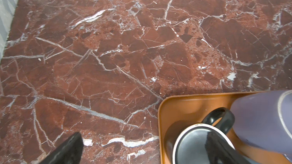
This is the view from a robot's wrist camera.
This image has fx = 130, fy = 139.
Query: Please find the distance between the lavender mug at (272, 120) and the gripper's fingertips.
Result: approx 0.195 m
